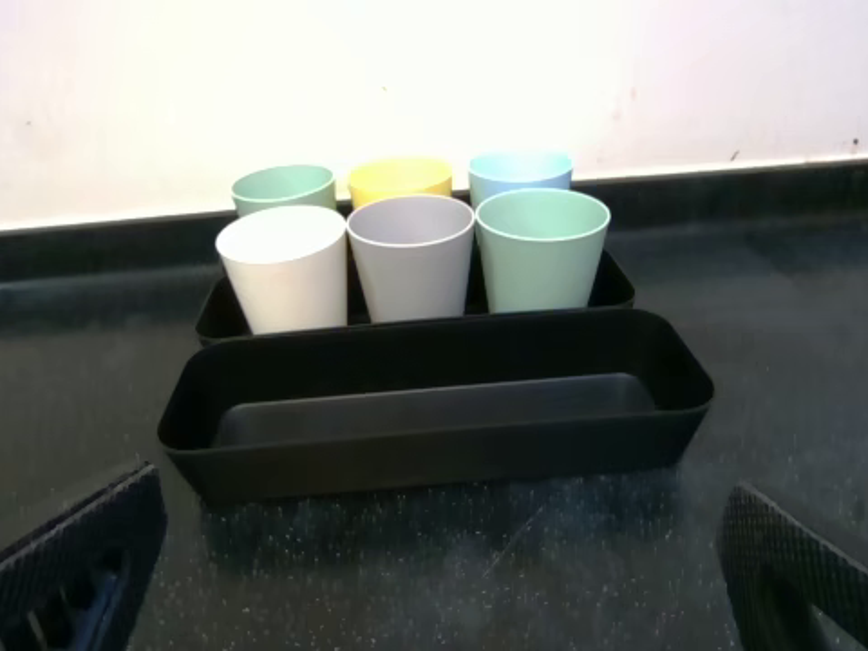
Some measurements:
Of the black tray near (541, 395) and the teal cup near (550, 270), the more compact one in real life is the teal cup.
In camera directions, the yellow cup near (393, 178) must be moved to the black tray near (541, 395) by 94 mm to the right, 158 mm down and 99 mm back.
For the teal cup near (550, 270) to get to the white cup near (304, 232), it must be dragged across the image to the left.
